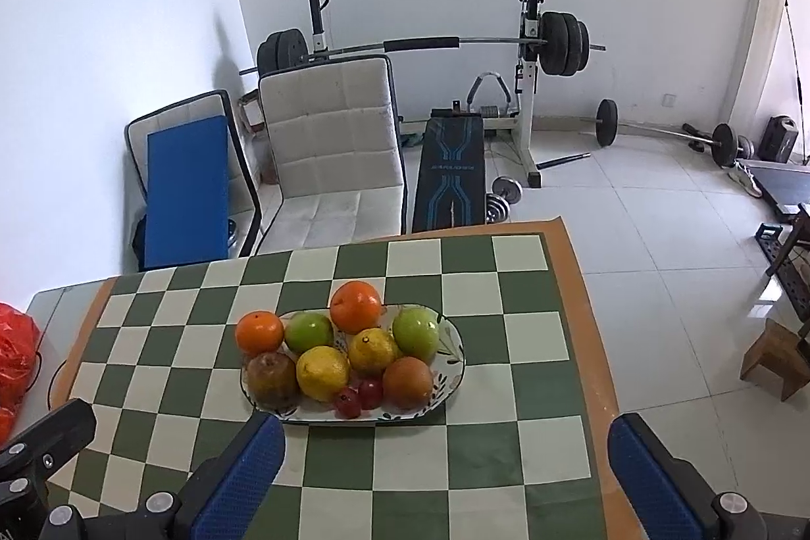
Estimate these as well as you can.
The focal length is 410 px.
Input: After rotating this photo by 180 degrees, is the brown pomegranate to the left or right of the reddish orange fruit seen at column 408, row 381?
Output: Right
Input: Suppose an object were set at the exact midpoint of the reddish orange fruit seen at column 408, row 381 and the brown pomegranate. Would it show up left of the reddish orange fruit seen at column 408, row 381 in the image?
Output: Yes
